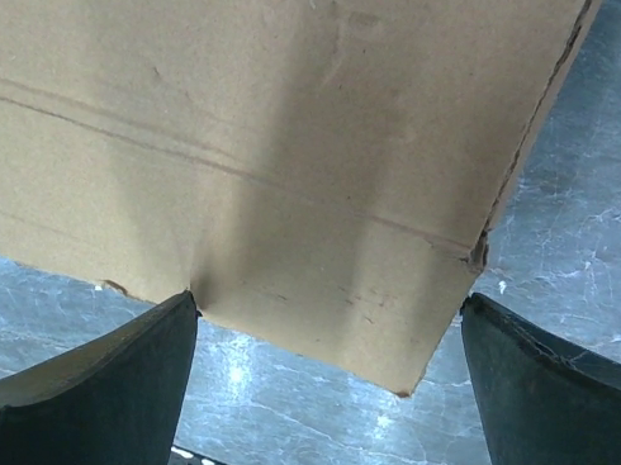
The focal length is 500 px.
**I'm wondering how far pixel (576, 389) is from pixel (300, 236).
A: 7.3 centimeters
B: 49.2 centimeters
C: 13.7 centimeters
D: 26.0 centimeters**
A

**Find the distance between pixel (8, 28) and the camera.
A: 12.6 centimeters
B: 6.9 centimeters
C: 22.8 centimeters**
A

**Does pixel (300, 236) lie farther from the camera than pixel (576, 389)?
A: Yes
B: No**
A

**please estimate depth for pixel (161, 183)
A: 35.5 centimeters
B: 8.2 centimeters
C: 13.3 centimeters
D: 21.8 centimeters**
C

**Determine whether pixel (75, 397) is located at a distance greater than 20 centimeters from the camera.
A: Yes
B: No**
B

